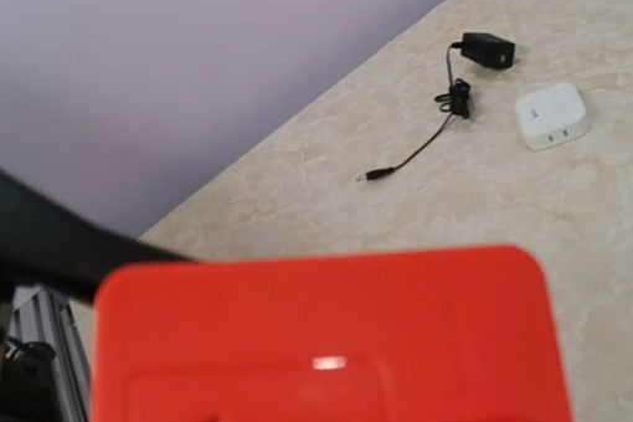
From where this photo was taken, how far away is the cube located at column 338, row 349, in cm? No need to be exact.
7 centimetres
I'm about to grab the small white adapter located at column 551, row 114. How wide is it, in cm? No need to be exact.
6 centimetres
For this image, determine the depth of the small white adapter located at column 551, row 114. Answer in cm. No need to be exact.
51 centimetres
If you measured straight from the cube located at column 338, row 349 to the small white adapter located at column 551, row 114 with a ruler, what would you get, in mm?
479 millimetres
